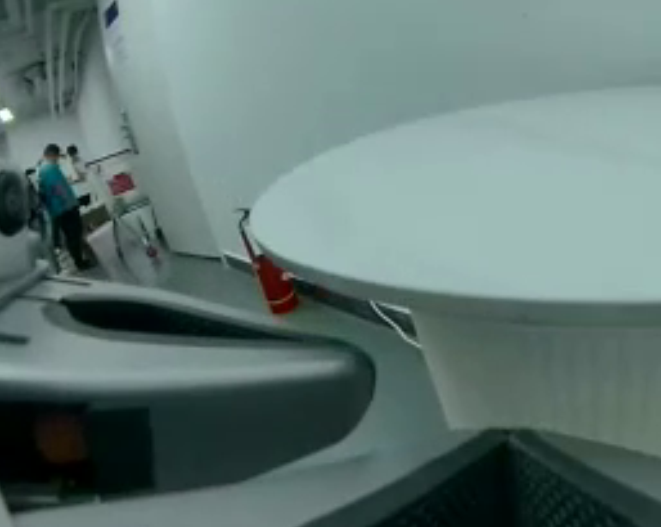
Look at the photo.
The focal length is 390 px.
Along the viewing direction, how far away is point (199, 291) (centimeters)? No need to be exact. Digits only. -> 254
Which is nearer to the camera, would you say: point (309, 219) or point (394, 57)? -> point (309, 219)
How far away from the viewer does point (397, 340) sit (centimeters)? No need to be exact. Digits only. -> 132
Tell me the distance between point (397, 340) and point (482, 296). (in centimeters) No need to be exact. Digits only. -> 125
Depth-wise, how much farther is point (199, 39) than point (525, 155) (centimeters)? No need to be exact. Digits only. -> 150
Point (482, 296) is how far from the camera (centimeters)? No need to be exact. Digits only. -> 11
